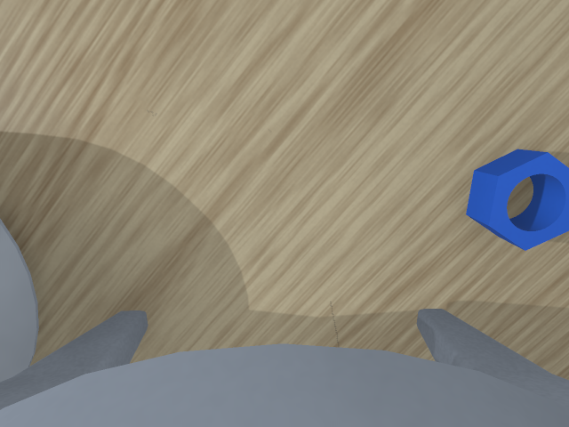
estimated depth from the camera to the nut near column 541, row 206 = 8.4 cm.
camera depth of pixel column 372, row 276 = 9.3 cm.
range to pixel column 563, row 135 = 8.5 cm.
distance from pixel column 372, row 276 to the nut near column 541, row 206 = 4.3 cm.
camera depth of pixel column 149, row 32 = 7.7 cm.
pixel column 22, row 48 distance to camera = 7.8 cm.
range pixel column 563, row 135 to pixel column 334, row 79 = 5.7 cm.
